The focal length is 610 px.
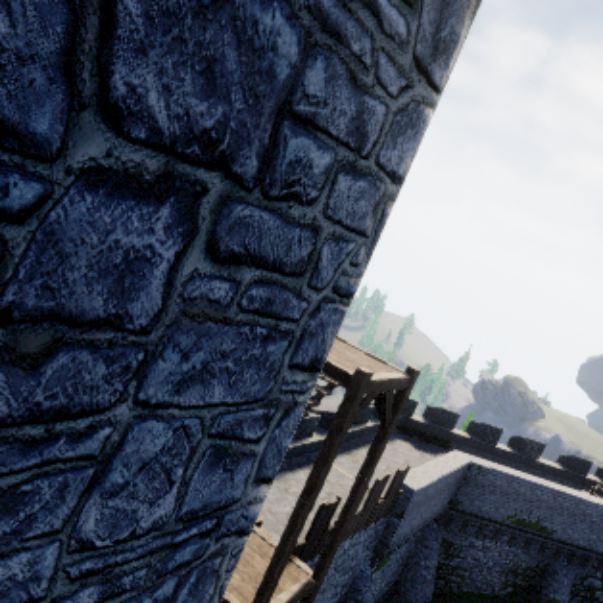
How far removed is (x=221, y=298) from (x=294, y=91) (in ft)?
3.56

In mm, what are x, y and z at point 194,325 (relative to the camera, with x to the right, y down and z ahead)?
(-547, 123, 3077)

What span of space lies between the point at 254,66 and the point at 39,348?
1.49 meters

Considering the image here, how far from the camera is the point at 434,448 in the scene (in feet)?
112

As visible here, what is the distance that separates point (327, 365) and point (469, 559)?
81.8 feet

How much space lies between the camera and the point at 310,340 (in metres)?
4.19

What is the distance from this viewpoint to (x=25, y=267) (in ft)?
7.03

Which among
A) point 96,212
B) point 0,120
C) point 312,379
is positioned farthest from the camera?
point 312,379

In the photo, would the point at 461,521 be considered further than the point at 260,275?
Yes

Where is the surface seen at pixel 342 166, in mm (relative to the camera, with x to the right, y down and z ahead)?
(229, -787, 3604)

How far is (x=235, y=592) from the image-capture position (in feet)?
45.4

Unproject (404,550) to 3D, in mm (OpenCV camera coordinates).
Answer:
(4783, 11823, 29331)

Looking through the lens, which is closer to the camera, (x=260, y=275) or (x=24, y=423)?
(x=24, y=423)

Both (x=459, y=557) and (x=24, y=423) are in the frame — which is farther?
(x=459, y=557)

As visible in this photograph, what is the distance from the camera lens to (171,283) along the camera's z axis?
9.21 ft

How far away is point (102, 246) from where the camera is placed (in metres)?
2.39

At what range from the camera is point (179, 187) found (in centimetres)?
260

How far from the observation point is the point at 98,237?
7.72 feet

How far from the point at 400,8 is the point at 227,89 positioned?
1.38 m

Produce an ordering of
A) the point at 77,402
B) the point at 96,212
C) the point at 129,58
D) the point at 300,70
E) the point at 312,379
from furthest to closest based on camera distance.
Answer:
the point at 312,379 > the point at 300,70 > the point at 77,402 > the point at 96,212 > the point at 129,58

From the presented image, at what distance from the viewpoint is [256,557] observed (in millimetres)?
15536

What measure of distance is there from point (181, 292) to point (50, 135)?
1048 millimetres

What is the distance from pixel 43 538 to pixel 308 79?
2.52m
